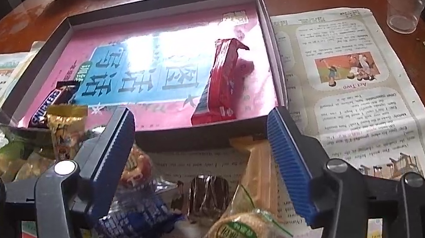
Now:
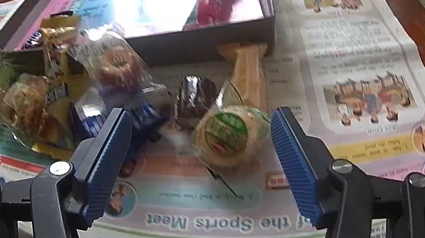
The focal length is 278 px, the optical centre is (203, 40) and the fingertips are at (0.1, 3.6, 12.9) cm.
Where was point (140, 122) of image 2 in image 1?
[153, 219]
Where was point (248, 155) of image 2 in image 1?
out of view
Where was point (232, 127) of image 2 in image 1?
[243, 235]
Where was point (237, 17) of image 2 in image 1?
[250, 98]
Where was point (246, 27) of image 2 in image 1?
[259, 120]
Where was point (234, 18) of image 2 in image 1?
[246, 102]
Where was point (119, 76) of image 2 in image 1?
[130, 181]
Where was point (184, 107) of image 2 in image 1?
[196, 208]
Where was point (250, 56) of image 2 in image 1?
[262, 154]
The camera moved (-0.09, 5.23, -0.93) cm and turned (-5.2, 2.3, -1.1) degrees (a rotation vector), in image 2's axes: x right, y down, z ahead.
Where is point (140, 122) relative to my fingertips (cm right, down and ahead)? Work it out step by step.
Match in image 1: (153, 219)
Lens distortion: too large to triangulate
Depth ≈ 17.6 cm
Right of the camera ≈ -4.2 cm
Down from the camera ≈ 5.4 cm
From the fingertips = (right, down, depth) - fingertips = (-4.2, 5.4, 17.6) - (0.1, 3.6, 12.9) = (-4.3, 1.8, 4.7) cm
Would closing now pinch that exact spot? no
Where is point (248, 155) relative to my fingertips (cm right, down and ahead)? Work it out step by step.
Match in image 1: out of view, so can't triangulate
Depth ≈ 14.7 cm
Right of the camera ≈ 2.6 cm
Down from the camera ≈ 6.6 cm
From the fingertips = (right, down, depth) - fingertips = (2.6, 6.6, 14.7) - (0.1, 3.6, 12.9) = (2.5, 3.0, 1.8) cm
Would closing now pinch that exact spot? no
